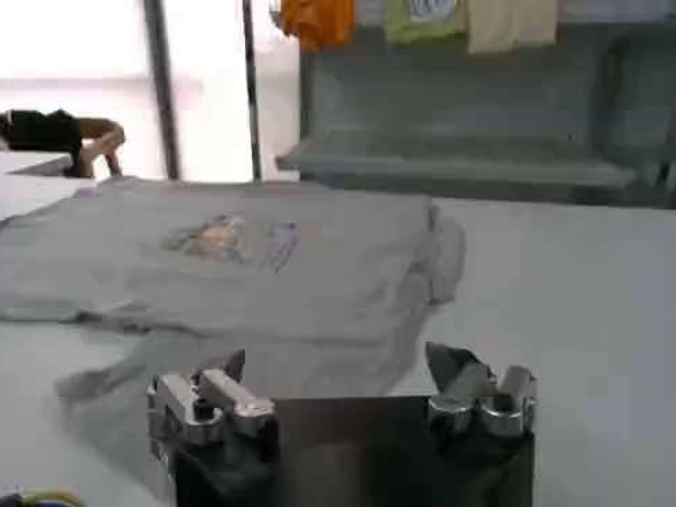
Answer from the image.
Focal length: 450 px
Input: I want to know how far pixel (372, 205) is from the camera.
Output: approximately 63.6 cm
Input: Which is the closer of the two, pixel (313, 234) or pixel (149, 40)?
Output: pixel (313, 234)
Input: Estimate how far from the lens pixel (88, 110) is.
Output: approximately 204.9 cm
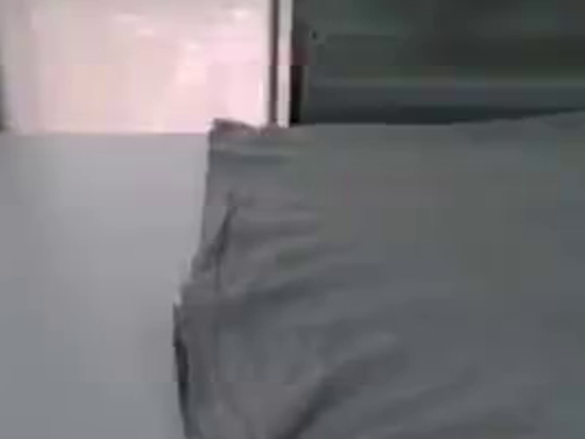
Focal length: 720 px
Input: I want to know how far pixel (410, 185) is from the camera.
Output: approximately 50.6 cm
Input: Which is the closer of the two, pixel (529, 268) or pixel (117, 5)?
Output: pixel (529, 268)
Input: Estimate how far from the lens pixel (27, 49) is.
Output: approximately 172.0 cm
